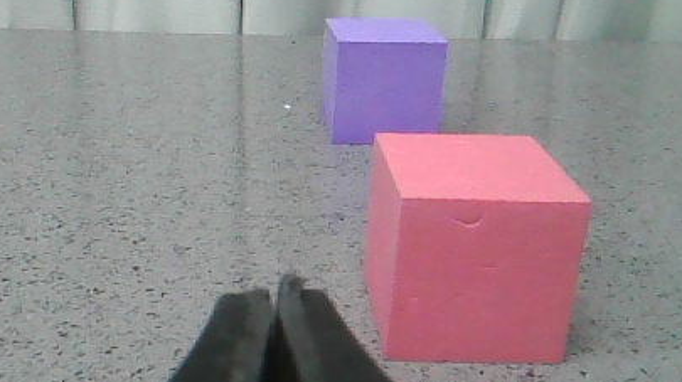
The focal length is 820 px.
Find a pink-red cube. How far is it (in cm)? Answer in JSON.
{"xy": [477, 224], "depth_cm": 25.5}
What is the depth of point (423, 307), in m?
0.27
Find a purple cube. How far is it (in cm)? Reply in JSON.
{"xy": [383, 64], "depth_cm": 44.9}
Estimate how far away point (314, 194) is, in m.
0.40
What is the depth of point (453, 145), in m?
0.29
